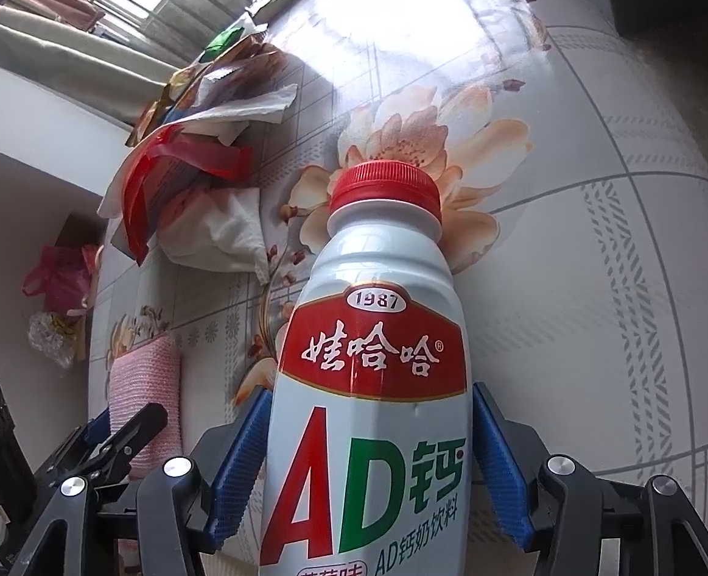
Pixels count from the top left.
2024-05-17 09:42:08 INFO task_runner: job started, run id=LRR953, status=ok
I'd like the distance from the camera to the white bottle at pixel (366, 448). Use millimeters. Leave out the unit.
75
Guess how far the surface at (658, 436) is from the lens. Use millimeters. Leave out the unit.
78
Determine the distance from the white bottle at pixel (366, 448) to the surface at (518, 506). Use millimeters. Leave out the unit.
36
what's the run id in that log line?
the run id is LRR953.
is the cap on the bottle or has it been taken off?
the cap is on and the bottle looks shut.
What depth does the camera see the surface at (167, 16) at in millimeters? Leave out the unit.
1608
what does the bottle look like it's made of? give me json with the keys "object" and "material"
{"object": "bottle", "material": "plastic"}
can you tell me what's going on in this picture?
a gripper with blue pads is around a white drink bottle with a red cap, over a surface with a floral pattern, with some crumpled wrappers and a pink knitted-looking item nearby.
